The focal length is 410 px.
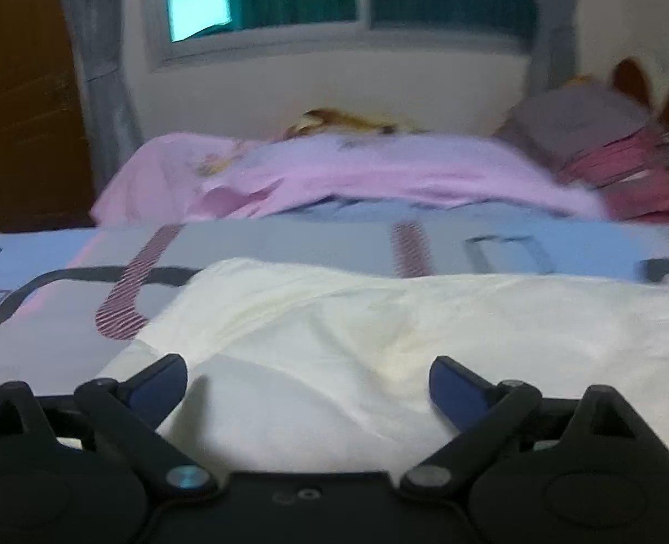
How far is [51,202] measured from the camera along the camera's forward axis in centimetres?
159.9

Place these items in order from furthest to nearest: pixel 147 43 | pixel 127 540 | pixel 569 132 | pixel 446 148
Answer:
1. pixel 147 43
2. pixel 569 132
3. pixel 446 148
4. pixel 127 540

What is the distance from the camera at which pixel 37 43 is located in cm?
121.1

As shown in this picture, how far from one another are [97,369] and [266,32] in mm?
1546

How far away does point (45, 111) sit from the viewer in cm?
138.9

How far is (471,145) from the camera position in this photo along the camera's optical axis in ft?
2.164

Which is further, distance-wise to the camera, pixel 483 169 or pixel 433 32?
pixel 433 32

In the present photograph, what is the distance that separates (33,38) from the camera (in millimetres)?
1193

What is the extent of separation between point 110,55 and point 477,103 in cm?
150.0

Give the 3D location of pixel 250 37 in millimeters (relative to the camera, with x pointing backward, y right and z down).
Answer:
(-1406, -322, -927)

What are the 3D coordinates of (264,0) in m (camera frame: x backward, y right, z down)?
(-1.352, -0.265, -1.077)

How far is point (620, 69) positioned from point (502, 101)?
598 mm

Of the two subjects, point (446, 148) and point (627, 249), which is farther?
point (446, 148)

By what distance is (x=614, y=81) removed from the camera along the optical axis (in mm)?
1344

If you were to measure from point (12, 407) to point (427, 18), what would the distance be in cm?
175.7

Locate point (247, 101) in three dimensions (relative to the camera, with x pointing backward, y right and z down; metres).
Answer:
(-1.497, -0.337, -0.675)

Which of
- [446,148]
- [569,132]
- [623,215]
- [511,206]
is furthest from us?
[569,132]

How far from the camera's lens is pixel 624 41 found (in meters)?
1.279

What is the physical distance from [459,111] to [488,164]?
3.688 ft

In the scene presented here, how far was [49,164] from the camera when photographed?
1512mm

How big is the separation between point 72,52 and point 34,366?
168.2 centimetres

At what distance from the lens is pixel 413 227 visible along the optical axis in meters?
0.386

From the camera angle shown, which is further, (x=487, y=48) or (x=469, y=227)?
(x=487, y=48)
